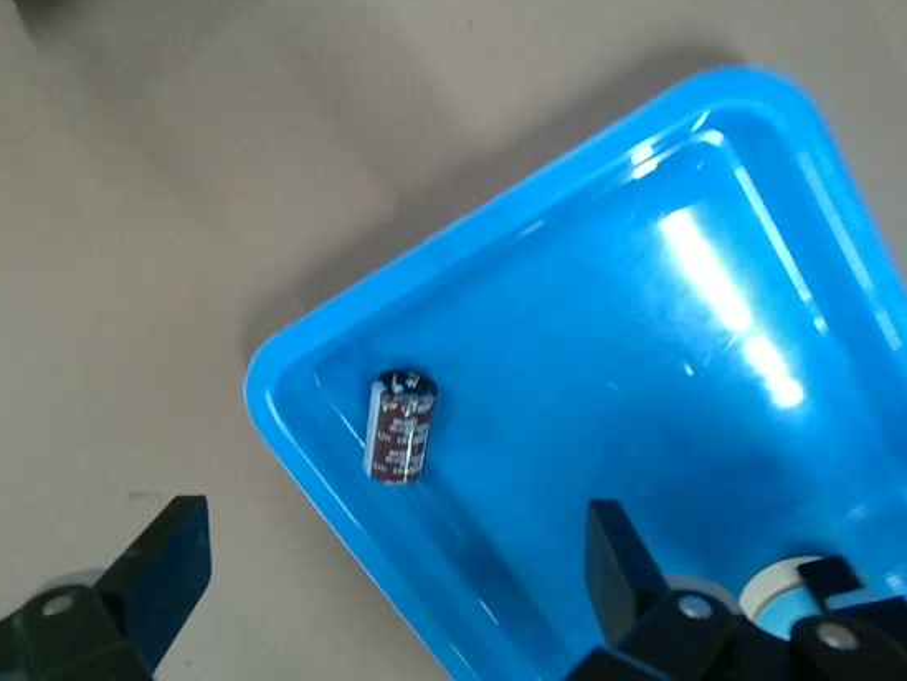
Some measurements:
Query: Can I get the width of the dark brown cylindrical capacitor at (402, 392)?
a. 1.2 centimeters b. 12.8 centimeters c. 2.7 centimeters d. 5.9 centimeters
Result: c.
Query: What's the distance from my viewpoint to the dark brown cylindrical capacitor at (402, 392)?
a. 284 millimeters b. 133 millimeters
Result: a.
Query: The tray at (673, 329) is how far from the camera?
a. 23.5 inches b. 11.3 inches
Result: b.
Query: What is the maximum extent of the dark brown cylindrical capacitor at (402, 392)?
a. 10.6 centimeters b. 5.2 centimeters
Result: b.
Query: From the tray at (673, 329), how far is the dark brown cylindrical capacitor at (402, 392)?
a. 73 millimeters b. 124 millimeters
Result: b.
